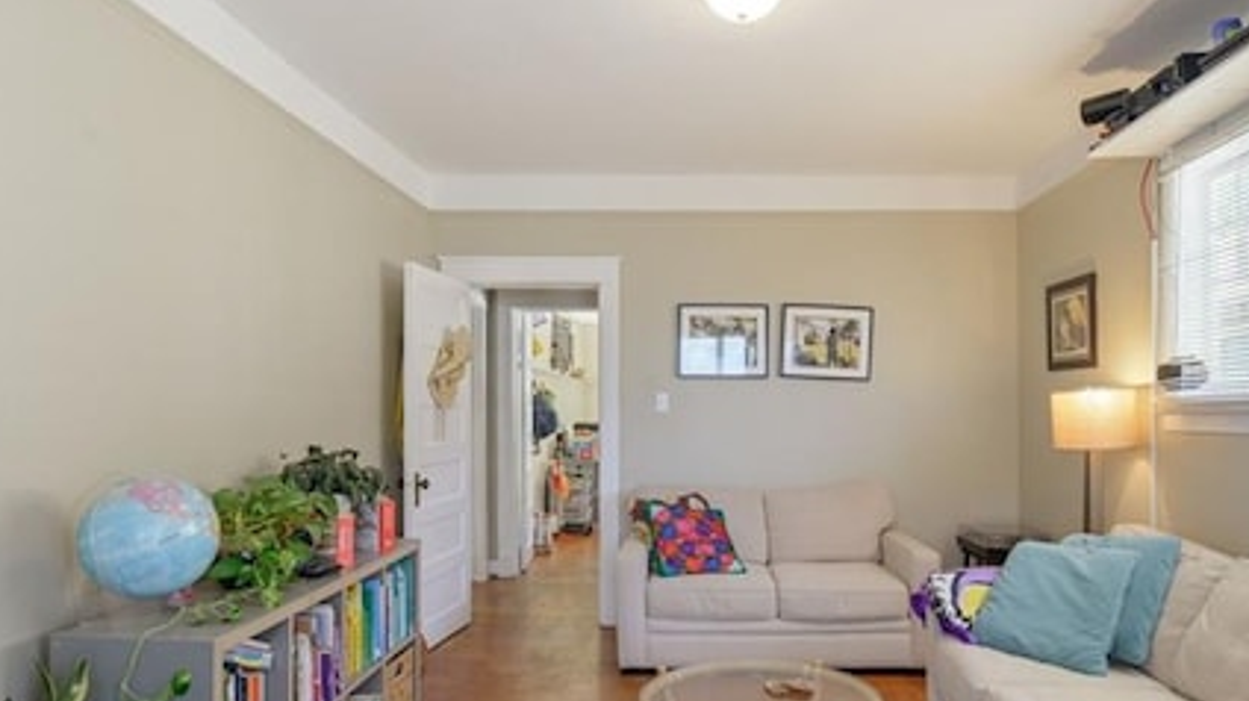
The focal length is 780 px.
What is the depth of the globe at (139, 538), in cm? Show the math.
Edges: (75, 537), (220, 537)
True size ≈ 32.3 cm
Apparent size = 220 − 75 = 145 px
Distance from the camera = focal length × true size / apparent size = 780 × 32.3 / 145 = 173.8 cm
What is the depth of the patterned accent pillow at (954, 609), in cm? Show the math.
Edges: (910, 594), (990, 594)
True size ≈ 27.5 cm
Apparent size = 990 − 910 = 80 px
Distance from the camera = focal length × true size / apparent size = 780 × 27.5 / 80 = 268.1 cm
